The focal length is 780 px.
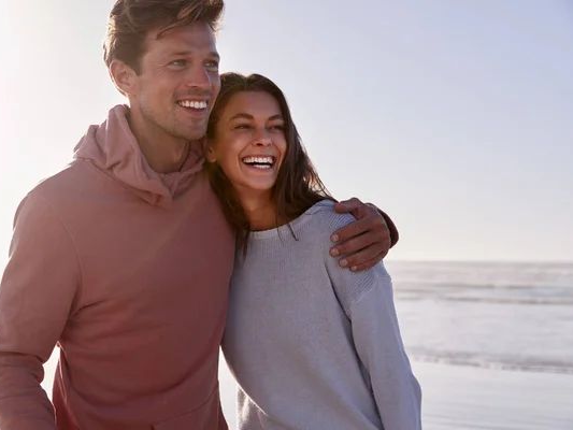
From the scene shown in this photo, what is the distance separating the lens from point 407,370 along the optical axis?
2480 mm

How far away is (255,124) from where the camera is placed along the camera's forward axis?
9.11 feet

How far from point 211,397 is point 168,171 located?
2.66 feet

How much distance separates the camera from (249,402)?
107 inches

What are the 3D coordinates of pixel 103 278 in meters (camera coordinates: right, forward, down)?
(-0.56, 2.36, 0.20)

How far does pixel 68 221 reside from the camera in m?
2.30

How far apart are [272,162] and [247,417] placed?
2.96 ft

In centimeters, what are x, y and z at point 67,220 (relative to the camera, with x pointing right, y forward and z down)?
(-65, 229, 2)

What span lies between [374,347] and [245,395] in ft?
1.91

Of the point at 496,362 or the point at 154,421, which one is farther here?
the point at 496,362

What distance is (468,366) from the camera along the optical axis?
9007 mm

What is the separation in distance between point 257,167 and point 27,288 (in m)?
0.92

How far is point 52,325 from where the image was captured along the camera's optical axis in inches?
89.0

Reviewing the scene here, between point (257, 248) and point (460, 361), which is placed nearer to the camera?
point (257, 248)

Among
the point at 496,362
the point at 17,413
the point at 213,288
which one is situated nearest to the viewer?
the point at 17,413

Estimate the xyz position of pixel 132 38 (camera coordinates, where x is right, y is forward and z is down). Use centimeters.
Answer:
(-54, 270, -62)

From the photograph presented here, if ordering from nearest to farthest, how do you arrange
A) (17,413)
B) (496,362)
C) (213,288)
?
(17,413) → (213,288) → (496,362)

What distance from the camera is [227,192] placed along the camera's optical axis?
285cm

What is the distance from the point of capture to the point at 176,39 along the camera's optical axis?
105 inches

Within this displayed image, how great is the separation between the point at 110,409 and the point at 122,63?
3.93 ft

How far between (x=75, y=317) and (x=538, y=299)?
45.6 feet

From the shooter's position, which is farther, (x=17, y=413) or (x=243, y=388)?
(x=243, y=388)

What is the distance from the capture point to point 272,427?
2586 millimetres
